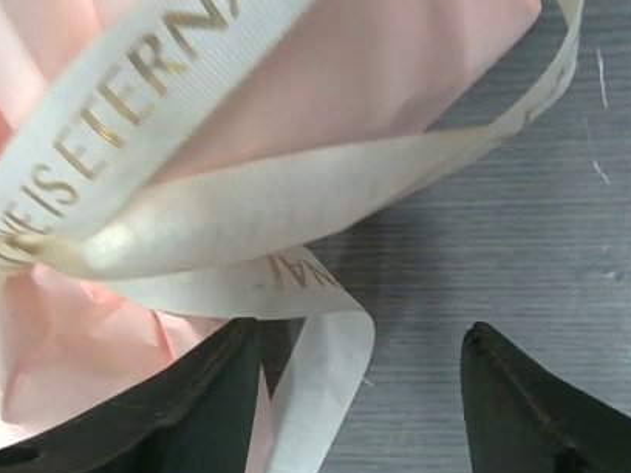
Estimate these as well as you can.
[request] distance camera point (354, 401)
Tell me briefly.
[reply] Maybe 209 mm.
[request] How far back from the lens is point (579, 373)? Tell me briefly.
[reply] Close to 194 mm.
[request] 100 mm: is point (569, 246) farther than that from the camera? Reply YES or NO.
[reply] YES
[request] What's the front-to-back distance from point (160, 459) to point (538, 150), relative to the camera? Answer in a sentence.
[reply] Depth difference is 110 mm.
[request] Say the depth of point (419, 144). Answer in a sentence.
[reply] I'd say 121 mm.
